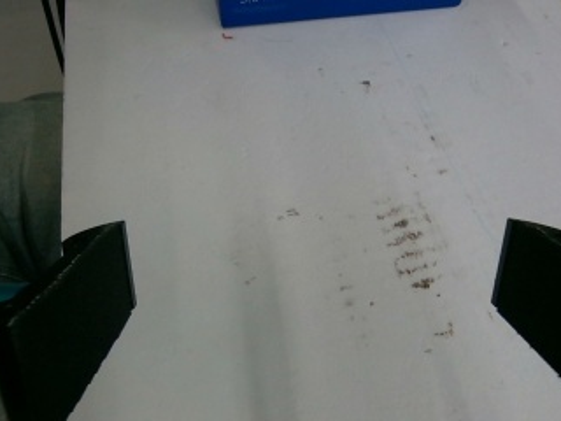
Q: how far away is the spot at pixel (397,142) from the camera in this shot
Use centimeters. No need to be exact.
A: 31 cm
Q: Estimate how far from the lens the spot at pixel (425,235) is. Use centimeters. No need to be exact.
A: 28 cm
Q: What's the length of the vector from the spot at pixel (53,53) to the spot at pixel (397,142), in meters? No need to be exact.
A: 1.26 m
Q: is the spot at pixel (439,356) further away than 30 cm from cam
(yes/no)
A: No
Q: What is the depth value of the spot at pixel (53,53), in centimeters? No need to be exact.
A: 118 cm
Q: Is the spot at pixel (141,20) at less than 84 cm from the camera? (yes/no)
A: Yes
